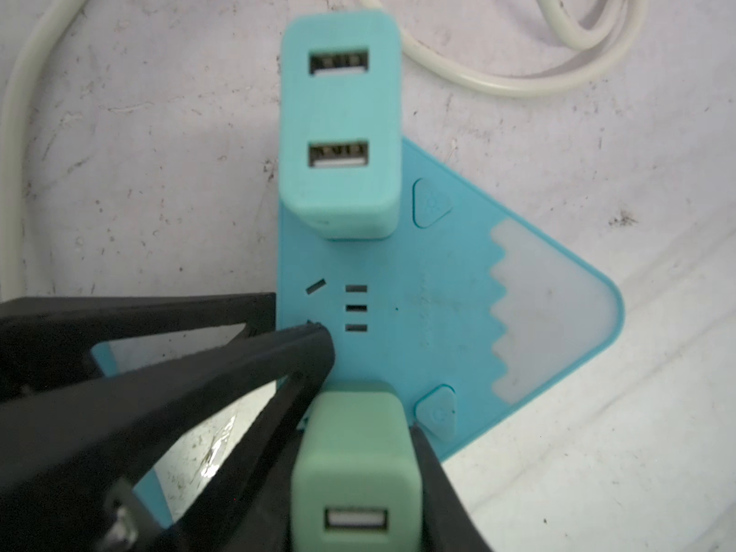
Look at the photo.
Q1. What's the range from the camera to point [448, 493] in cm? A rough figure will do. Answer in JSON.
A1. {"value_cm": 7}

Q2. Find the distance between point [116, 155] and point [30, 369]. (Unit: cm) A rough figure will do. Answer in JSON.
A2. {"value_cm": 10}

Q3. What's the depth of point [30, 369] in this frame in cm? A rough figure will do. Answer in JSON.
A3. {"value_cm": 8}

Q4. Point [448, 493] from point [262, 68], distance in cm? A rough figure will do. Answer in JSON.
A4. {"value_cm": 16}

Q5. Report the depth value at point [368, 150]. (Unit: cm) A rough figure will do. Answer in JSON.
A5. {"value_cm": 6}

